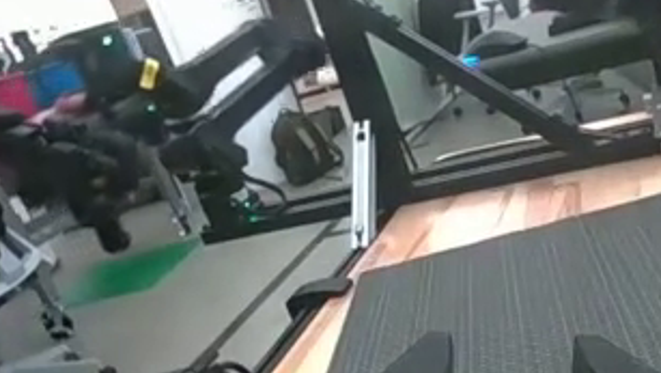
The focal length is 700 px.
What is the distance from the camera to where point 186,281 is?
3499 mm

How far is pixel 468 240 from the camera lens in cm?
64.5

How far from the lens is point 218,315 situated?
2.922 m

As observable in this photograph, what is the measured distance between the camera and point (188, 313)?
10.062ft

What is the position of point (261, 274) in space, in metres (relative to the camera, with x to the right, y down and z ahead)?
(-0.298, 0.403, 3.236)

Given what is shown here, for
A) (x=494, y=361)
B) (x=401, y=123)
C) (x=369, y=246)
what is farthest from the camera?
(x=401, y=123)

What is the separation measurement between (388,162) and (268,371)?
13.10 inches

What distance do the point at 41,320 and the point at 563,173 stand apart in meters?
3.031

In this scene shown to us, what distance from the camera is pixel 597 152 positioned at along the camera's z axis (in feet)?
2.327

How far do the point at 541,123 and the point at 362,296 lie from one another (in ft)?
0.896

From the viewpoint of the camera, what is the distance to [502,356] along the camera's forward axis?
43.8 centimetres

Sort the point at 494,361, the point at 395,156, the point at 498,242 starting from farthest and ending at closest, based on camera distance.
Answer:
the point at 395,156, the point at 498,242, the point at 494,361

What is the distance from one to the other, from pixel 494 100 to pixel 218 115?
1.124 feet

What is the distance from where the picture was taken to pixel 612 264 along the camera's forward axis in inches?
19.72

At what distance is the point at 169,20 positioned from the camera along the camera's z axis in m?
4.172

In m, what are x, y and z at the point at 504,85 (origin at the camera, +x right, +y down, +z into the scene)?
(0.196, -0.113, 0.775)

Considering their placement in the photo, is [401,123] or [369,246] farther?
[401,123]

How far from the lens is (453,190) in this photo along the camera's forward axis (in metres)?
0.791

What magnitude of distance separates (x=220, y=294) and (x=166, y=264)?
826 mm

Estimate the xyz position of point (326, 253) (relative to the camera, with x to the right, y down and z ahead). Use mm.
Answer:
(-2, 72, 754)

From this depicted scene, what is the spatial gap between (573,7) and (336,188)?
0.421 meters

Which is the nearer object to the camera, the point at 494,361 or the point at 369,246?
the point at 494,361
